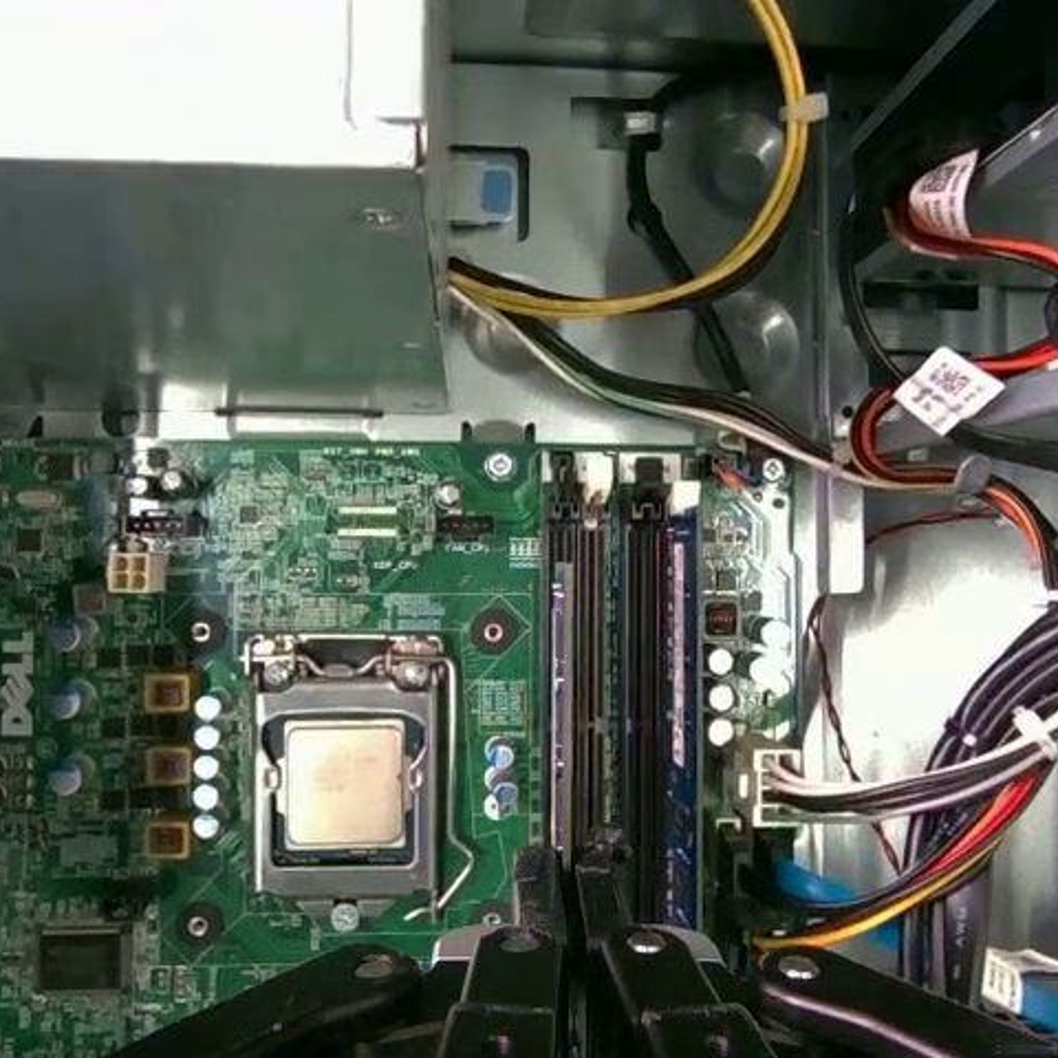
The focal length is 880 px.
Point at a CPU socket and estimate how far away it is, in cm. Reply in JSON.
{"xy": [351, 706], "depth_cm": 22.1}
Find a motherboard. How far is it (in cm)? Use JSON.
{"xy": [239, 706], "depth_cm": 22.2}
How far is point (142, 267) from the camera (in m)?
0.119
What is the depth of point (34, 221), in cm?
10.2
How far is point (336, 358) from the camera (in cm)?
17.5
